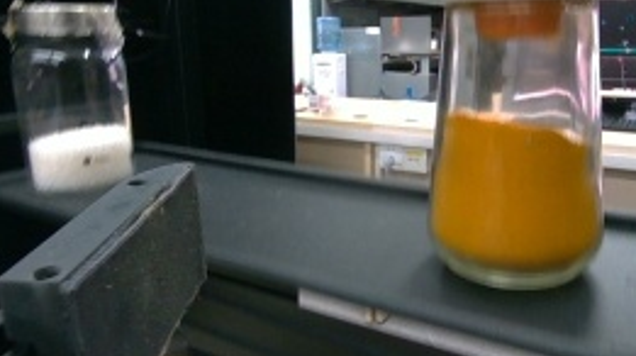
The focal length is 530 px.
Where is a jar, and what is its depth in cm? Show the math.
Location: (64, 35)
Edges: (61, 4), (77, 189)
Size in the image = √((77 − 61)² + (189 − 4)²) = 186 px
Real size ≈ 9.6 cm
Depth = focal length × real size / size in the image = 530 × 9.6 / 186 = 27.4 cm
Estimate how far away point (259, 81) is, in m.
1.595
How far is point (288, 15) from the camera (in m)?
1.647
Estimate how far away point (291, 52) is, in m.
1.669
